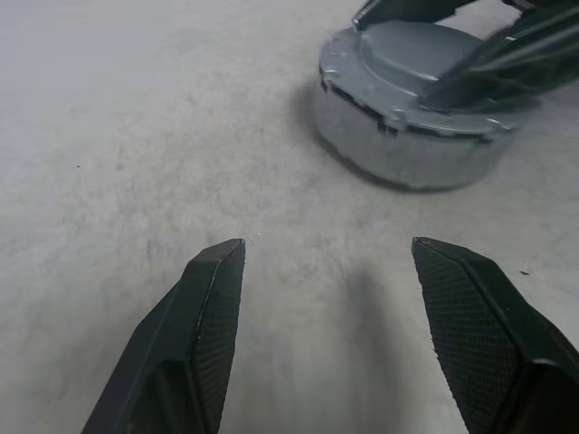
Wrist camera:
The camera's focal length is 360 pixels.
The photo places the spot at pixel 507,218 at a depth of 14.1 cm.
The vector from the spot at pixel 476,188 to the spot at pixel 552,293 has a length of 5.0 cm.
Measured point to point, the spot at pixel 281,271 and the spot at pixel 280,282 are 0.4 cm apart.
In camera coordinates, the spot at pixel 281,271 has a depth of 12.1 cm.
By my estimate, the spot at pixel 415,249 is 10.9 cm from the camera.
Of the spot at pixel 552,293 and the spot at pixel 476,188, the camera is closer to the spot at pixel 552,293.
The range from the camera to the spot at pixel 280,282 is 11.9 cm.
